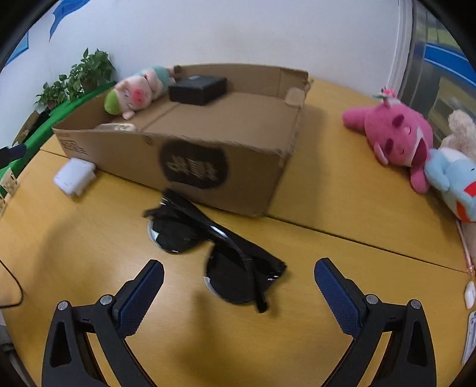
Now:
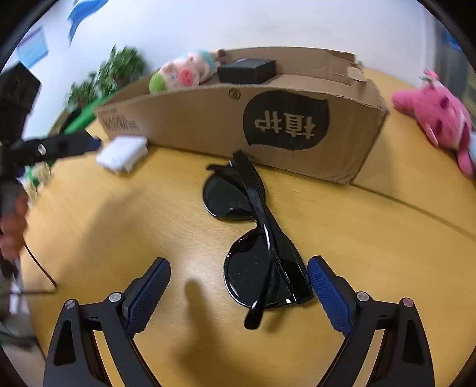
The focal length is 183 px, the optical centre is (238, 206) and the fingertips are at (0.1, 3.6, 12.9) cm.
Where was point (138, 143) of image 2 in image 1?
[87, 169]
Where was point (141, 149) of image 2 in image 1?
[89, 175]
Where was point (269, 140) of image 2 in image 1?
[183, 179]
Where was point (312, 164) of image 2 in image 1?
[222, 201]
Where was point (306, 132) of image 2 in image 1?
[209, 175]
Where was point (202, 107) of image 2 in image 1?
[126, 149]
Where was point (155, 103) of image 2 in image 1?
[95, 137]
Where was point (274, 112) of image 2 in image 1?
[179, 157]
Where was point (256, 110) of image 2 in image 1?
[167, 155]
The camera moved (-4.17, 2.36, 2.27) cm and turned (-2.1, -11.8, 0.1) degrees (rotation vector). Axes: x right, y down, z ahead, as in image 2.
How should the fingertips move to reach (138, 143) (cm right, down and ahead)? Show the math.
Same point in image 1: (87, 169)
Lens distortion: large, but it mostly cancels out here
Without the rotation = (87, 169) rotated by (2.1, 11.8, -0.1) degrees = (141, 167)
Parallax in y = 167 - 143 = 24 px
Pixels from centre = 167 - 206 = -39 px
Depth = (focal length * move down - pixels from centre * move ahead) / parallax = (183 * 2.36 - (-39) * 2.27) / 24 = (431.88 - (-88.53)) / 24 = 520.41 / 24 = 21.7 cm
Right of the camera ≈ -13.8 cm
Down from the camera ≈ -8.8 cm
Offset = (right, down, depth) - fingertips = (-13.8, -8.8, 21.7) - (0.1, 3.6, 12.9) = (-13.9, -12.4, 8.8) cm
Between the fingers? no
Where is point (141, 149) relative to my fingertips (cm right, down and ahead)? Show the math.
Same point in image 1: (89, 175)
Lens distortion: large, but it mostly cancels out here
Without the rotation = (89, 175) rotated by (2.1, 11.8, -0.1) degrees = (143, 173)
Parallax in y = 173 - 149 = 24 px
Pixels from centre = 173 - 206 = -33 px
Depth = (focal length * move down - pixels from centre * move ahead) / parallax = (183 * 2.36 - (-33) * 2.27) / 24 = (431.88 - (-74.91)) / 24 = 506.79 / 24 = 21.1 cm
Right of the camera ≈ -12.9 cm
Down from the camera ≈ -7.6 cm
Offset = (right, down, depth) - fingertips = (-12.9, -7.6, 21.1) - (0.1, 3.6, 12.9) = (-13.0, -11.2, 8.2) cm
Between the fingers? no
